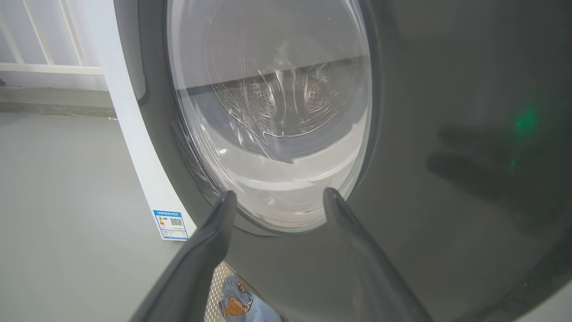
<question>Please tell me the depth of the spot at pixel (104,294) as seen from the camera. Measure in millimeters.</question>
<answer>469 millimeters.</answer>
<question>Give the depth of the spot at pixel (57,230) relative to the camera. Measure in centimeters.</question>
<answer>58.3 centimeters.</answer>
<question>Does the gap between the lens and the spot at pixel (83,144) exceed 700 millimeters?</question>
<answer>Yes.</answer>
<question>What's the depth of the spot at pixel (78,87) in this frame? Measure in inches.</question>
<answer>44.3 inches.</answer>
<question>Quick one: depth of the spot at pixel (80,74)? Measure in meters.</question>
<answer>1.052 meters.</answer>
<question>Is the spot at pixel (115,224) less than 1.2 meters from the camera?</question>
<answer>Yes.</answer>
